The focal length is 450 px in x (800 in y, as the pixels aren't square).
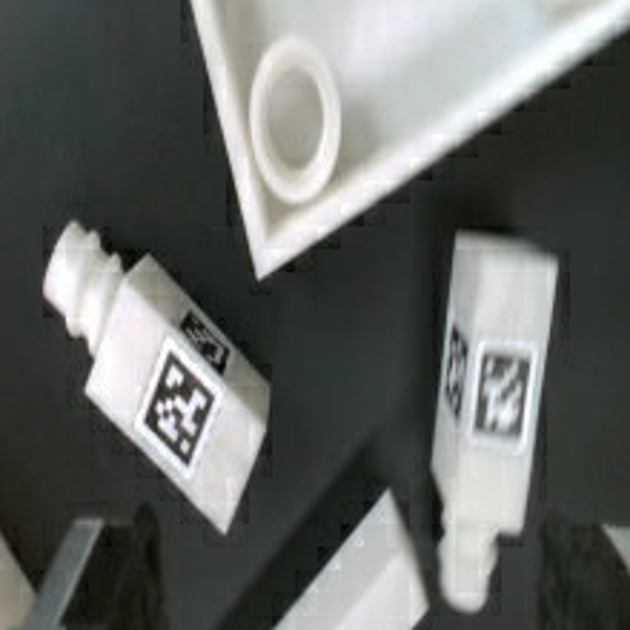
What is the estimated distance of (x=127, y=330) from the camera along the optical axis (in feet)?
0.546

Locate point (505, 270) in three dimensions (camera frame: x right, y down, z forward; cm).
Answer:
(7.2, -0.9, 17.0)

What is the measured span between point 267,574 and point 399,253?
0.106 meters

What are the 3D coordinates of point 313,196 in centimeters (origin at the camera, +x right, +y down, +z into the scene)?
(-0.1, -2.5, 17.2)

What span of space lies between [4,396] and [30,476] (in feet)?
0.075

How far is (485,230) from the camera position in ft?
0.651

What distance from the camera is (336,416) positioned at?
0.682 ft

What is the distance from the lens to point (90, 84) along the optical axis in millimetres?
183

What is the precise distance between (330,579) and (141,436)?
92mm

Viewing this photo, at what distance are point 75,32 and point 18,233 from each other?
5.3 centimetres

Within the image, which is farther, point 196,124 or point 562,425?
point 562,425

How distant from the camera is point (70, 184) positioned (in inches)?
7.42

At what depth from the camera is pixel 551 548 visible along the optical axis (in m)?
0.080

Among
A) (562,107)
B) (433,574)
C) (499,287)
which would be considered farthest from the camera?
(433,574)

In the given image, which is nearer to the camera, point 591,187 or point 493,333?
point 493,333

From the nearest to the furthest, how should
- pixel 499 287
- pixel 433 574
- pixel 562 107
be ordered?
pixel 499 287
pixel 562 107
pixel 433 574

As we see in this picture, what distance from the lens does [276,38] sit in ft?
0.599

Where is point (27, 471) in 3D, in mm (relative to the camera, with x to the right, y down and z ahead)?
(-129, 39, 205)

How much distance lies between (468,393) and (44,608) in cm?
15.0

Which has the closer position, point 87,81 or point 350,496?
point 87,81

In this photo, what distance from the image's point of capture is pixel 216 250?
7.66 inches

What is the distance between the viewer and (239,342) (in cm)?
20.1

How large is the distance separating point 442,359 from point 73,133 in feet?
0.545
